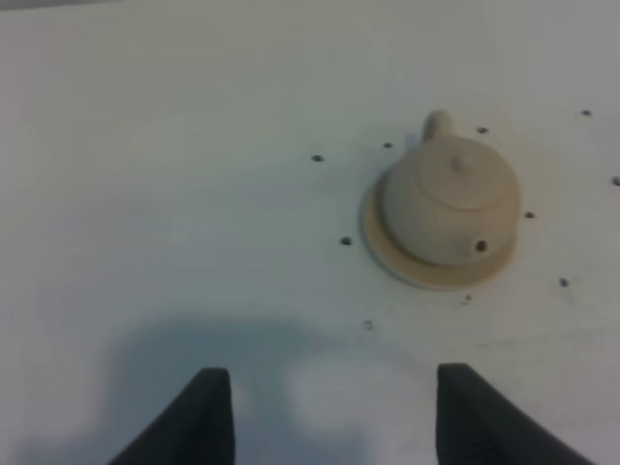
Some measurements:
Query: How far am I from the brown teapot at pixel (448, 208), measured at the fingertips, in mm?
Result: 246 mm
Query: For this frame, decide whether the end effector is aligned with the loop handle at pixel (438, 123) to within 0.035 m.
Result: No
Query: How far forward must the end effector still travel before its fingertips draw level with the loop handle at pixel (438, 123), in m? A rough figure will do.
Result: 0.30 m
